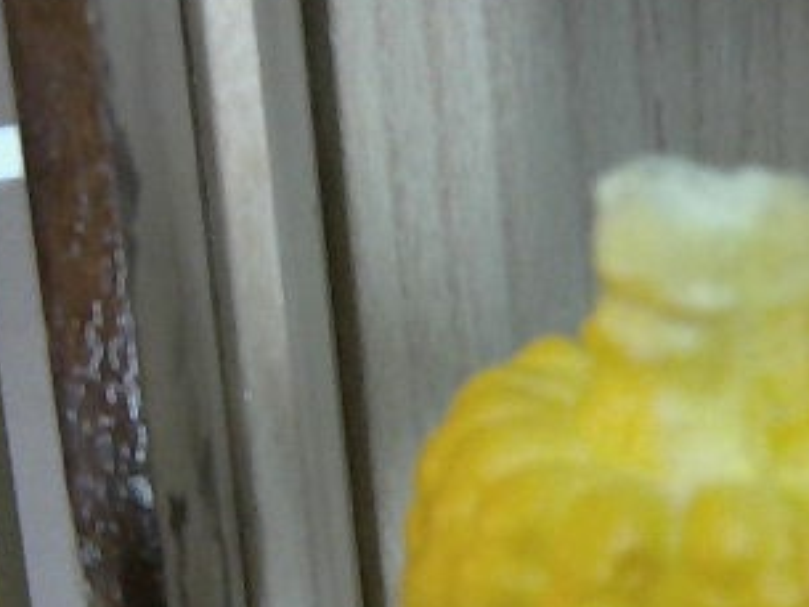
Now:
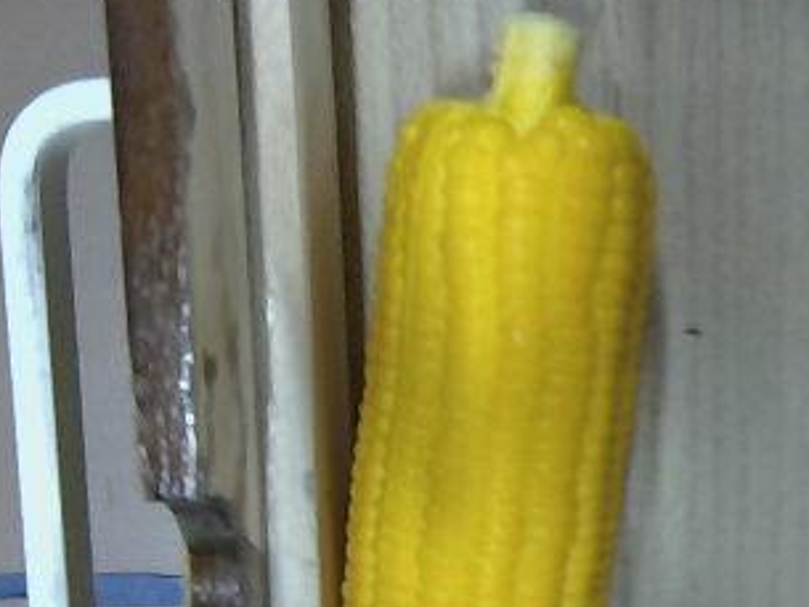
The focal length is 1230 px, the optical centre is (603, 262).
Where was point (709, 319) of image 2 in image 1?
hidden
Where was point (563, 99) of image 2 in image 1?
moved
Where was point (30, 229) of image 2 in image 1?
out of view
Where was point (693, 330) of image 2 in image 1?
hidden
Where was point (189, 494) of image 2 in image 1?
out of view
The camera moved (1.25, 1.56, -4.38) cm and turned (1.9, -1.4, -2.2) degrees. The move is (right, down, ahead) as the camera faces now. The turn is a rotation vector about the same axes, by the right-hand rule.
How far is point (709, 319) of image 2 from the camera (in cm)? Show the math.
Match in image 1: hidden, so can't triangulate
Depth by eye ~ 25.6 cm
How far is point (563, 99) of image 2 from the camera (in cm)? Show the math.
Match in image 1: it moved, so can't triangulate
Depth by eye ~ 21.6 cm
